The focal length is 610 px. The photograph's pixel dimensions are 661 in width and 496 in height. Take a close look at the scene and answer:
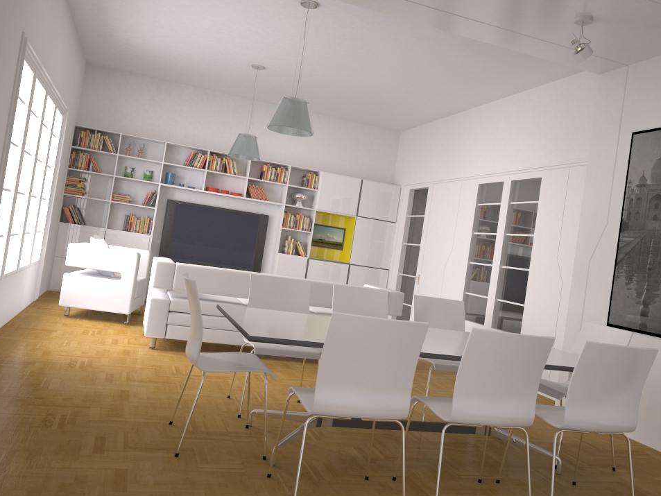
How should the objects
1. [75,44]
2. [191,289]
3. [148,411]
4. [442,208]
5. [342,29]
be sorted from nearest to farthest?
[191,289]
[148,411]
[342,29]
[75,44]
[442,208]

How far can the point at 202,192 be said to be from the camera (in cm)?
985

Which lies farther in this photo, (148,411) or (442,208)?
(442,208)

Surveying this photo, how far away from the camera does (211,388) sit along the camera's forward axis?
4.80m

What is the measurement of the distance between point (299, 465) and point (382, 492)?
65cm

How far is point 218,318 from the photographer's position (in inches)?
239

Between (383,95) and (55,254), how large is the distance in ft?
17.5

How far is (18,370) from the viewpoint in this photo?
4504mm

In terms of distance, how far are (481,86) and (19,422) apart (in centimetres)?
631

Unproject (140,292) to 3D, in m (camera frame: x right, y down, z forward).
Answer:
(-2.31, 0.54, 7.53)

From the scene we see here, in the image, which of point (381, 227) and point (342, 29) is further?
point (381, 227)

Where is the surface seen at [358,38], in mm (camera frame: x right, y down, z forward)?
(308, -2267, 6591)

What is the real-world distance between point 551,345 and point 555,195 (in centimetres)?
409

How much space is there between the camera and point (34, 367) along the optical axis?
465 centimetres

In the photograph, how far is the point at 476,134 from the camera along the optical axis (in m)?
8.54

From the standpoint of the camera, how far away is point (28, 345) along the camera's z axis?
5.33 m

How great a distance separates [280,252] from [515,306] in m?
4.45

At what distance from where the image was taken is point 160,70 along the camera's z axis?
9.24 m

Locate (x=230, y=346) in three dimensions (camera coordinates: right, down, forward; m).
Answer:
(-1.08, 1.07, 6.71)

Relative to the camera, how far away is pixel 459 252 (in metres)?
8.56

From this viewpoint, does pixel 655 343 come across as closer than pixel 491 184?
Yes

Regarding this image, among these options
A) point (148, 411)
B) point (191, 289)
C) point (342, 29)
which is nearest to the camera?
point (191, 289)

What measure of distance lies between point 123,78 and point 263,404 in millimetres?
6925
